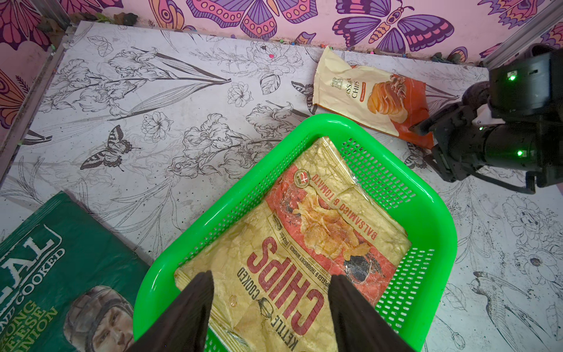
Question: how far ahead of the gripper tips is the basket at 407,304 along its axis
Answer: 0.088 metres.

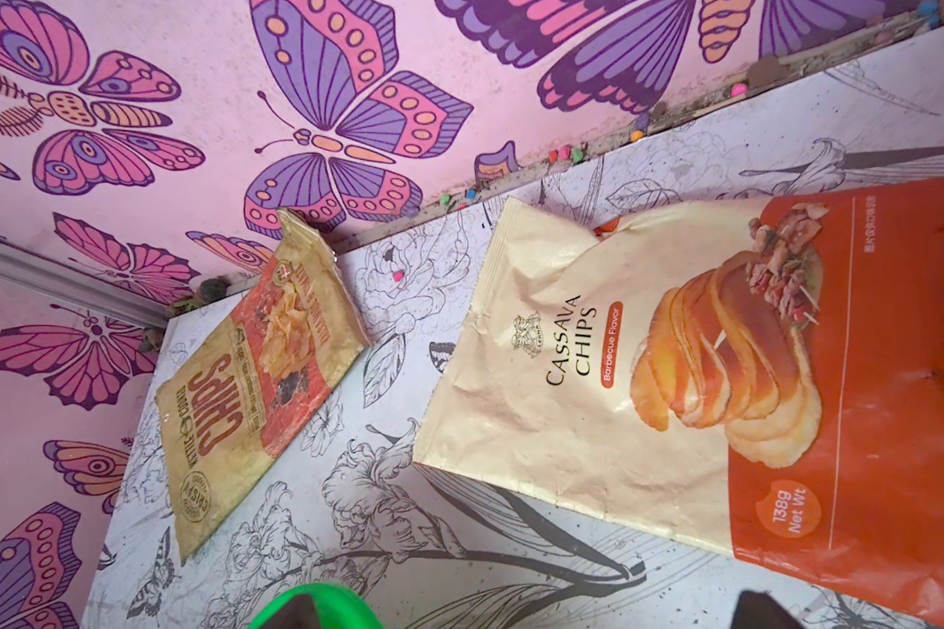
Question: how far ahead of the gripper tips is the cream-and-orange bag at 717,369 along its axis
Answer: 0.164 metres.

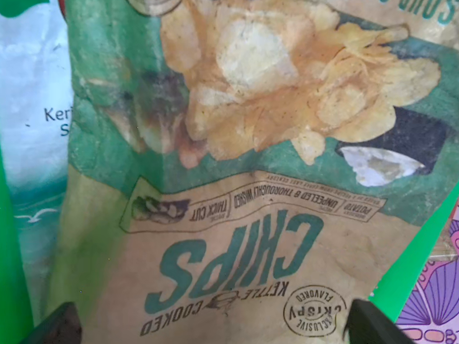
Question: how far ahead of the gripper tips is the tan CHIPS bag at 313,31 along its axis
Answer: 0.056 metres.

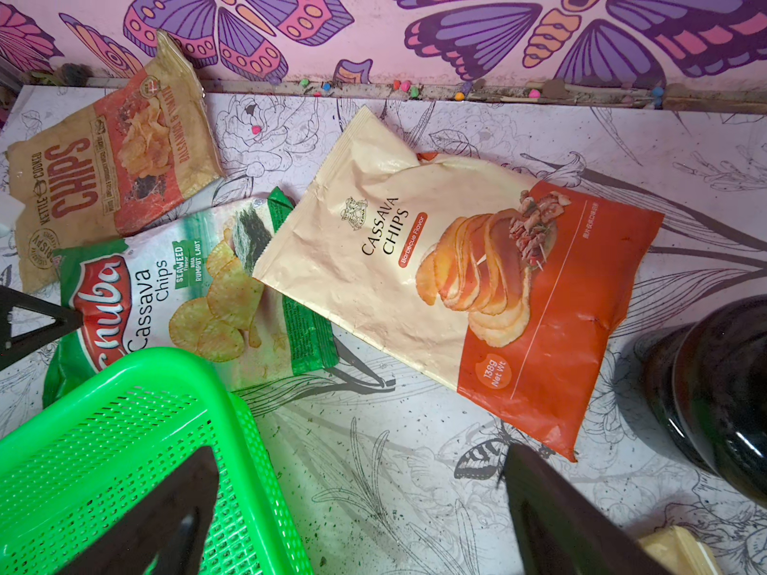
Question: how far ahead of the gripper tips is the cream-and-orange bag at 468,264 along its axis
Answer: 0.193 metres.

